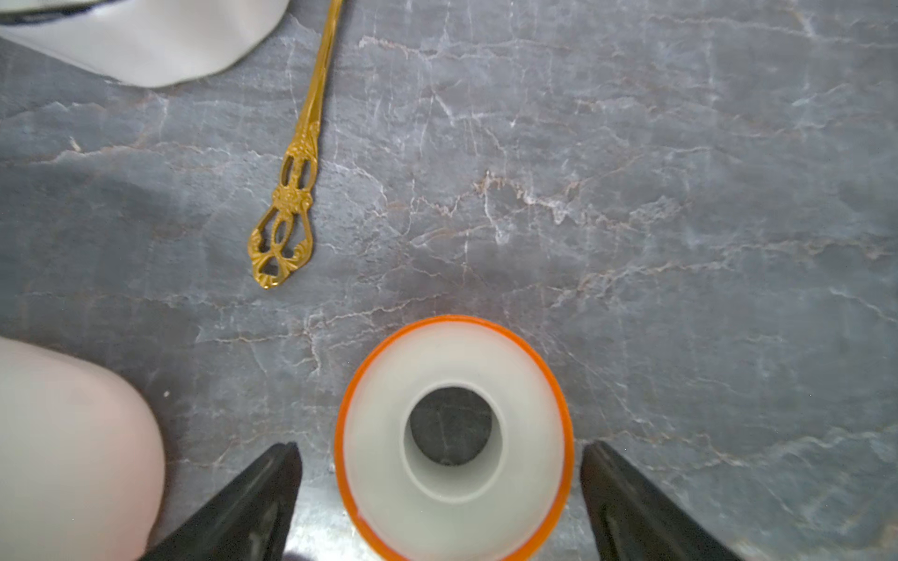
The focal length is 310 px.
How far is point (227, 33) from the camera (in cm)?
12.0
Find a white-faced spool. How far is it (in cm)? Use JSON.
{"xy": [481, 509], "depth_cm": 9.7}
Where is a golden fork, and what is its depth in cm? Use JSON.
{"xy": [276, 260], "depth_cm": 12.6}
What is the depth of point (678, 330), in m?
0.12
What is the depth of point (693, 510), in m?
0.12
